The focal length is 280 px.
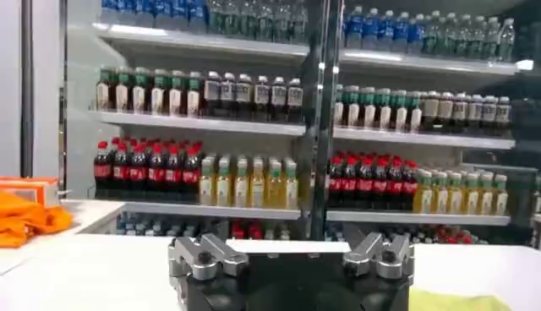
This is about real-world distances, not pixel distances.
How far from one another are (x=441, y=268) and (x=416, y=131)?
32.50 inches

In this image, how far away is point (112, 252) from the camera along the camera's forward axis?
558 millimetres

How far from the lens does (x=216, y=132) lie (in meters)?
1.45

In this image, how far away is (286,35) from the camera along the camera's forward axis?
1231mm

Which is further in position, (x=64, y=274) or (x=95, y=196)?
(x=95, y=196)

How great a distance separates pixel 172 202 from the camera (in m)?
1.15

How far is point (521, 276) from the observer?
0.58m

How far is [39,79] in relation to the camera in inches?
64.98

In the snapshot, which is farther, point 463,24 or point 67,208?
point 463,24

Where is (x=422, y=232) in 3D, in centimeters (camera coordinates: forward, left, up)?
(141.5, -77.0, -37.7)

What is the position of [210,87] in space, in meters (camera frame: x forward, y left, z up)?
(1.171, 0.257, 0.300)

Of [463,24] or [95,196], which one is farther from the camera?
[463,24]

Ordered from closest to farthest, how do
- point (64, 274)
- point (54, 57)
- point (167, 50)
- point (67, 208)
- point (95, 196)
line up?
point (64, 274) < point (67, 208) < point (95, 196) < point (167, 50) < point (54, 57)

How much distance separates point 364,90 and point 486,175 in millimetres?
708

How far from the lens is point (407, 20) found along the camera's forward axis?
1283 mm

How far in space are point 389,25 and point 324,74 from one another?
1.483 feet

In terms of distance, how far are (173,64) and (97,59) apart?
1.204 feet

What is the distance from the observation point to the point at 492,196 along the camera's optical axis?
1.28 meters

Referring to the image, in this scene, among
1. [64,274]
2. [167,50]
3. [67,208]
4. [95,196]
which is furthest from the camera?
[167,50]

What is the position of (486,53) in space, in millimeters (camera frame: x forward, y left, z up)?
(1321, -1028, 503)

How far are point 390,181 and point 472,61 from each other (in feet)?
2.33

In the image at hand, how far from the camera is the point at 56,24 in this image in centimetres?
164.3

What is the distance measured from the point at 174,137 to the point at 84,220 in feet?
2.48
